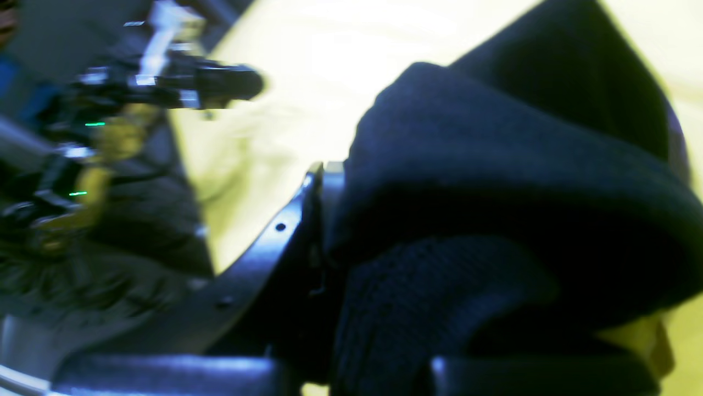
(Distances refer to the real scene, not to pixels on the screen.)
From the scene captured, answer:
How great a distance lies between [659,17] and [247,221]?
424 millimetres

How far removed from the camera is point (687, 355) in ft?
0.464

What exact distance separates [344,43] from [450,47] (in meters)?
0.182

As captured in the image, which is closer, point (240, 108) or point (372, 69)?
point (372, 69)

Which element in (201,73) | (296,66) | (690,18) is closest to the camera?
(690,18)

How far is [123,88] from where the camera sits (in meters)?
0.311

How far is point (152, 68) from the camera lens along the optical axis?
31.3cm

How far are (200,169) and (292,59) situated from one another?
0.239 metres

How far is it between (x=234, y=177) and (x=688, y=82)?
458 mm

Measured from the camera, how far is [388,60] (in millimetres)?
371

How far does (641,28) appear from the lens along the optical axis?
0.748 feet

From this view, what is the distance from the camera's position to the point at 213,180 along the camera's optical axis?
45.6cm

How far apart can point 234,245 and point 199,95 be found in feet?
0.566

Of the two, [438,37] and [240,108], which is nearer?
[438,37]

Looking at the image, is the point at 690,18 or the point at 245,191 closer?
the point at 690,18

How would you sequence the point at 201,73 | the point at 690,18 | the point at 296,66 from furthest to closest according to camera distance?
the point at 296,66 → the point at 201,73 → the point at 690,18

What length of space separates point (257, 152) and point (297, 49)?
215mm

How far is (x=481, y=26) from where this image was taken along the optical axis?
317mm

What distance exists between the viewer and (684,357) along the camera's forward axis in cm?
14.2

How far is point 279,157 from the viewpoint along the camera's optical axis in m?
0.397

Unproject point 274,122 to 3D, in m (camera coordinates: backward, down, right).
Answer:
(-0.441, -0.111, -0.114)

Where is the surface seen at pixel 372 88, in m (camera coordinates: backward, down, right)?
(-0.361, -0.131, 0.024)

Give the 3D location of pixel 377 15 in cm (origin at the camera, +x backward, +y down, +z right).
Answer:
(-43.4, -26.4, 3.6)
